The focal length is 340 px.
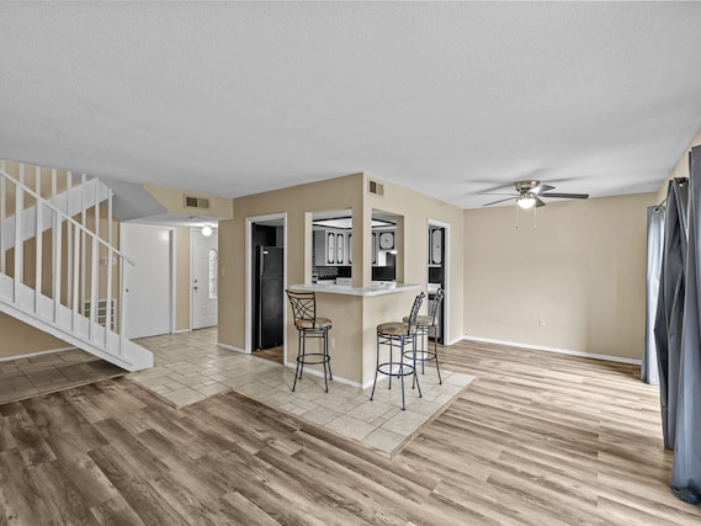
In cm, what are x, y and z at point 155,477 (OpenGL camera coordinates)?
(-130, -144, -230)

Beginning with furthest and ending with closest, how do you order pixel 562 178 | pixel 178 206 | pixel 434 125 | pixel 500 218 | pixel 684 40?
pixel 500 218
pixel 178 206
pixel 562 178
pixel 434 125
pixel 684 40

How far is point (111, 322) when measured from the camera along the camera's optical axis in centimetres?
586

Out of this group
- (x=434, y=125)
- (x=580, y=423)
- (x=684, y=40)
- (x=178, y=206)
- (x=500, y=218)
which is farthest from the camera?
(x=500, y=218)

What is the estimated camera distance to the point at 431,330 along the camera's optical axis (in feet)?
20.7

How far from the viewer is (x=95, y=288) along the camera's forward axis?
4.29m

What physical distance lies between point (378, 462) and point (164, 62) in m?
2.84

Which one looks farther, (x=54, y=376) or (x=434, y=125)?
(x=54, y=376)

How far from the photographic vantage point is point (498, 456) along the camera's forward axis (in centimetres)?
255

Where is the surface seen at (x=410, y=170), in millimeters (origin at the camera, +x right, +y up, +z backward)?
(675, 1026, -3760)

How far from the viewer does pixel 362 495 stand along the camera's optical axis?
2.13 m

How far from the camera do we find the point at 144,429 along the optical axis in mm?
2949

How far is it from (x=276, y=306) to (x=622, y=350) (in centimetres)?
536

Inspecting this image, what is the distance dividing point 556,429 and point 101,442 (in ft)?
12.5

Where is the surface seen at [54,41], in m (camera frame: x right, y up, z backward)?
(-1.39, 1.04, -1.62)

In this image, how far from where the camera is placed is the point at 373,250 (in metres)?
7.94

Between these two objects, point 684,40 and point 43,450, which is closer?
point 684,40

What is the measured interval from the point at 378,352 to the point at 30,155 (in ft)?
13.4

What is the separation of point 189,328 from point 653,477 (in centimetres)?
710

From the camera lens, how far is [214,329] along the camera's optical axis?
23.5 feet

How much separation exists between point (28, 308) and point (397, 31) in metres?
4.60

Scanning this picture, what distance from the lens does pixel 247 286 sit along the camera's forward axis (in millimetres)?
5283

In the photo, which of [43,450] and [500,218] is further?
[500,218]
